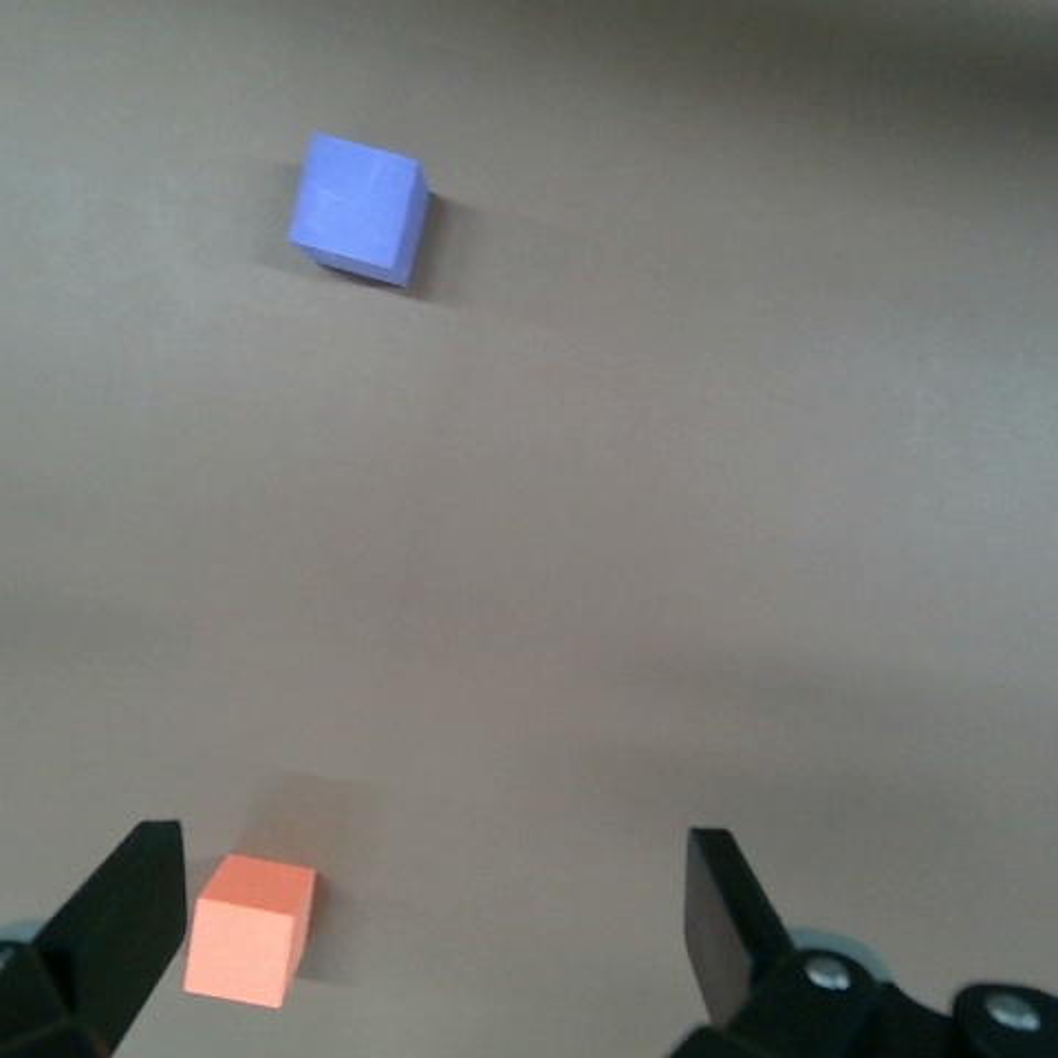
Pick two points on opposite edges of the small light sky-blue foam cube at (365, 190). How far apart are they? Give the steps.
True size ≈ 6.7 cm
Endpoints: (345, 269), (377, 147)
Size in pixels = √((377 - 345)² + (269 - 147)²) = 126 px
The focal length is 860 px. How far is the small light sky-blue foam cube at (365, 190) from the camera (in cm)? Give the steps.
Distance from the camera = focal length × true size / size in pixels = 860 × 6.7 / 126 = 45.7 cm
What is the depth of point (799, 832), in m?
0.57
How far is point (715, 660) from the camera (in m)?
0.55
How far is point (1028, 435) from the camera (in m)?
0.53
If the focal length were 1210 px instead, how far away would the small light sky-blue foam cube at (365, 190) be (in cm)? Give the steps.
Distance from the camera = focal length × true size / size in pixels = 1210 × 6.7 / 126 = 64.3 cm
